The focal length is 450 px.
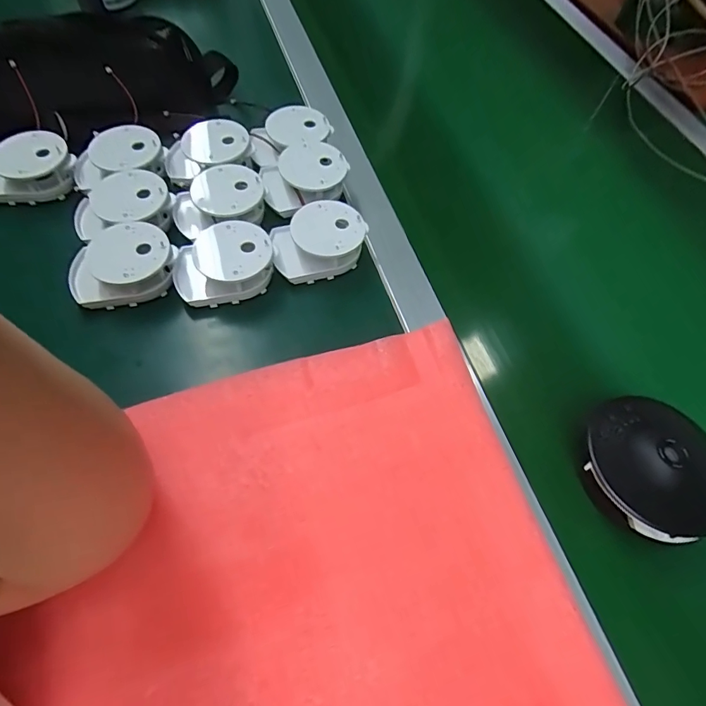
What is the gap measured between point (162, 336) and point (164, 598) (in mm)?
192

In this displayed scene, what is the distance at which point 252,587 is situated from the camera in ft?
0.88

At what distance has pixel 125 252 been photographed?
1.186ft

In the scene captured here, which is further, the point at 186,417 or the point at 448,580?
the point at 186,417

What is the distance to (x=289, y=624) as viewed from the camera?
259 mm

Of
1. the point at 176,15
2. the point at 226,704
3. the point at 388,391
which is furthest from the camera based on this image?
the point at 176,15

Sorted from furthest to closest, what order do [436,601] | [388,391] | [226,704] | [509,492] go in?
[388,391], [509,492], [436,601], [226,704]

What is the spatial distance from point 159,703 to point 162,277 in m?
0.28

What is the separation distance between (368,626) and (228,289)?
0.26 m

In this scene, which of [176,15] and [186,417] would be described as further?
[176,15]

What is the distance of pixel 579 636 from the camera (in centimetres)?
26.1

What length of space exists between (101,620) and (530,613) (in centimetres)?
24.4

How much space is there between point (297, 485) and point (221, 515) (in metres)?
0.05

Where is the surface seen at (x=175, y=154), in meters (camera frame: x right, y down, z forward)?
(-0.173, -0.194, 0.443)

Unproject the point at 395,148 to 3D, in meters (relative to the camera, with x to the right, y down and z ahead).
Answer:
(0.157, -0.753, 1.669)

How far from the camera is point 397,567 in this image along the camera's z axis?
0.901 ft

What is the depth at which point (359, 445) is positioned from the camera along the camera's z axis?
0.31 meters

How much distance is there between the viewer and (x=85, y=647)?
246 mm

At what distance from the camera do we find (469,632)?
26.2 cm

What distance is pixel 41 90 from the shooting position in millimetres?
491

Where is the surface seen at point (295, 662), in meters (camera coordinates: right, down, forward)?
(-0.032, 0.170, 0.250)

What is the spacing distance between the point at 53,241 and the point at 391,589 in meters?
0.40

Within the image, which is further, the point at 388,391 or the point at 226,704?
the point at 388,391
